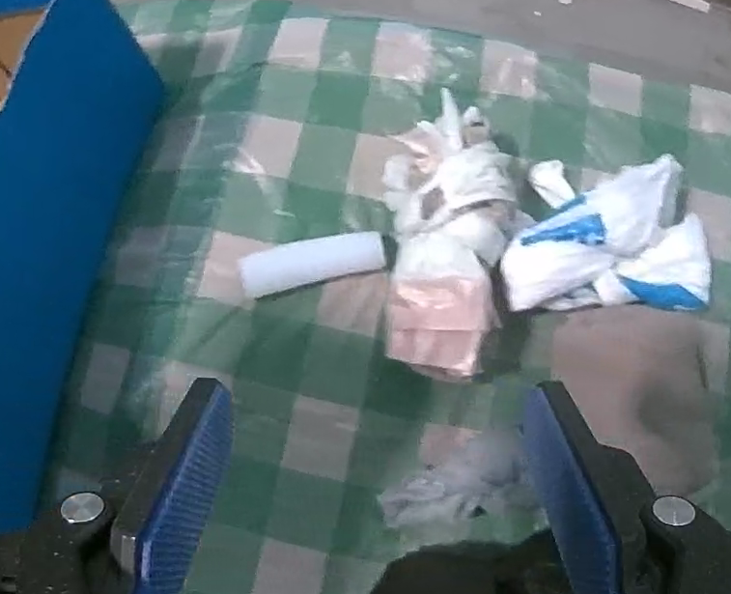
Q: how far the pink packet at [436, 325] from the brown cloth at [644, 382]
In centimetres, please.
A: 11.2
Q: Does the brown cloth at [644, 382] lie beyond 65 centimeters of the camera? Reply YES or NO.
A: NO
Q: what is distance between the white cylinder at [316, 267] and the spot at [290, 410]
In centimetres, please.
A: 6.9
